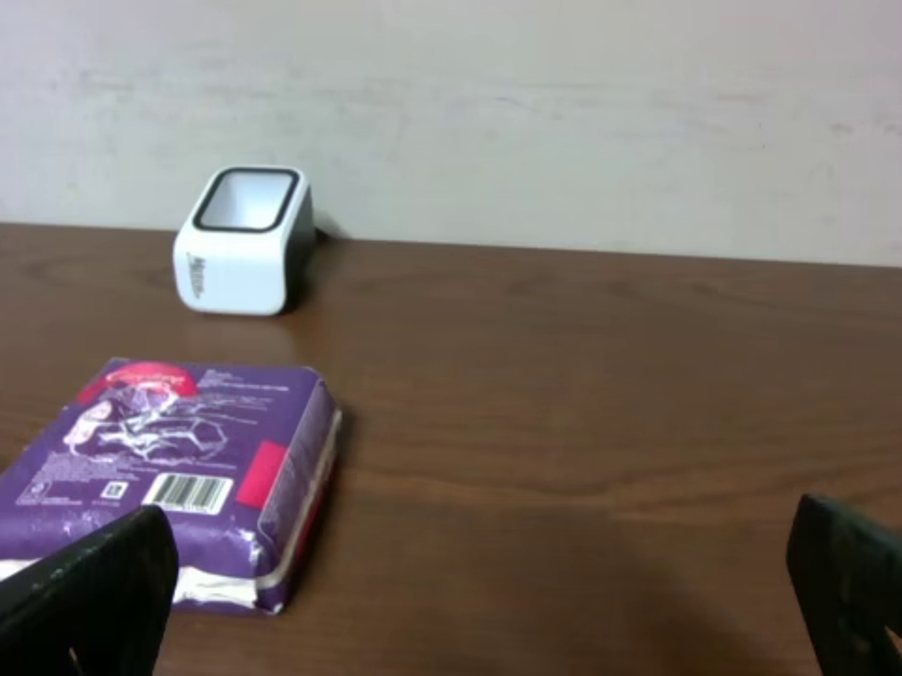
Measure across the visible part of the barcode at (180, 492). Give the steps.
Real size ≈ 3.2 cm
Edge pixels: (150, 490), (227, 497)
Size in pixels = √((227 - 150)² + (497 - 490)²) = 77 px
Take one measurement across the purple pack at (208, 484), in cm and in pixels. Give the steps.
Real size ≈ 13.0 cm
Edge pixels: (8, 470), (319, 493)
Size in pixels = √((319 - 8)² + (493 - 470)²) = 312 px
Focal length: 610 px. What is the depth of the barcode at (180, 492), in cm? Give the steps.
Depth = focal length · real size / size in pixels = 610 · 3.2 / 77 = 25.4 cm
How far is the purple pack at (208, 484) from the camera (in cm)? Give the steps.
Depth = focal length · real size / size in pixels = 610 · 13.0 / 312 = 25.4 cm
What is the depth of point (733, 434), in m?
0.364
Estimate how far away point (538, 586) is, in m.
0.276
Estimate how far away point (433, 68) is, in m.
0.516
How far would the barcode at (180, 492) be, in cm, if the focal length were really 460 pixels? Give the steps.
Depth = focal length · real size / size in pixels = 460 · 3.2 / 77 = 19.1 cm
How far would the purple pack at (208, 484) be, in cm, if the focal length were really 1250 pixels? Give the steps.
Depth = focal length · real size / size in pixels = 1250 · 13.0 / 312 = 52.1 cm
